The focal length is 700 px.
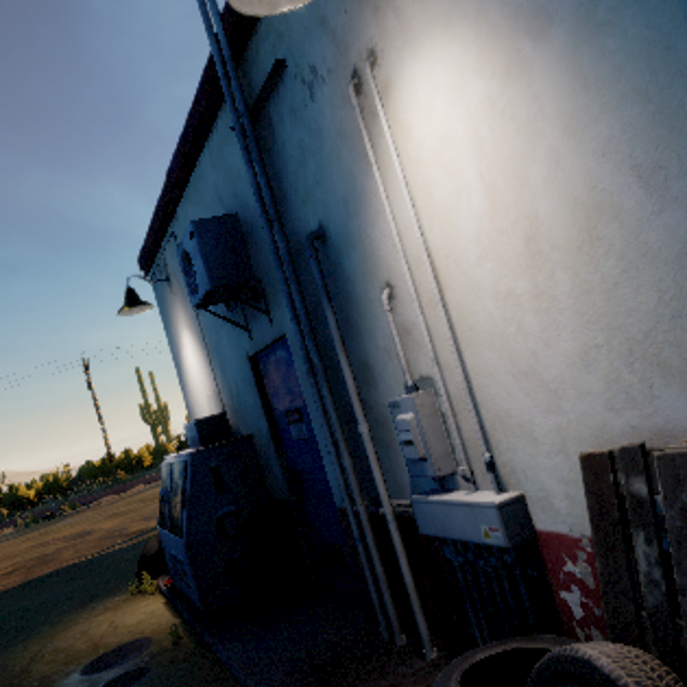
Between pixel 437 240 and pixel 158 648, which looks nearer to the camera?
pixel 437 240

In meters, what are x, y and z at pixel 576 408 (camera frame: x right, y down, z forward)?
(0.87, 0.25, 2.64)

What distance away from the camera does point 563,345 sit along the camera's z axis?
2.63 m

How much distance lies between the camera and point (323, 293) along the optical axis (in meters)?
4.19

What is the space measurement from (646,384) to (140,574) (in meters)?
8.05

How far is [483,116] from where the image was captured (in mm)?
2732

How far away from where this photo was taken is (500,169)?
2.71 m

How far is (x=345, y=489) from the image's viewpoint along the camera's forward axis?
4652 mm

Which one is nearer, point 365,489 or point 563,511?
point 563,511

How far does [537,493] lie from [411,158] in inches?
62.6

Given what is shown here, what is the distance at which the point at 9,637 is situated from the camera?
9.23 metres

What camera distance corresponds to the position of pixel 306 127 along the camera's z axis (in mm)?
4129

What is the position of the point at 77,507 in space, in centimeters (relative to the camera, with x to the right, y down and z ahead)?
(-1127, 693, 2877)

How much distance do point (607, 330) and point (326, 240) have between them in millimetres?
2173

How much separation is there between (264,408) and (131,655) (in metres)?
2.58

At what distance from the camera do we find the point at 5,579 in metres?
15.5

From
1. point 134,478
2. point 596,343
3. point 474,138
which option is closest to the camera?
point 596,343

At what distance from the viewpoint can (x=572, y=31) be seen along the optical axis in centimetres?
227

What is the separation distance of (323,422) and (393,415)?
1047 mm

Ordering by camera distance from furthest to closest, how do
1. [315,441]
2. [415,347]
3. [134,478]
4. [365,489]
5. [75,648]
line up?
[134,478]
[75,648]
[315,441]
[365,489]
[415,347]

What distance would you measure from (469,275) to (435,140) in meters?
0.60

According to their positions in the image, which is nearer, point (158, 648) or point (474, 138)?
point (474, 138)

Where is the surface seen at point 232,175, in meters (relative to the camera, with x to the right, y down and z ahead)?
(-0.89, -1.32, 5.52)
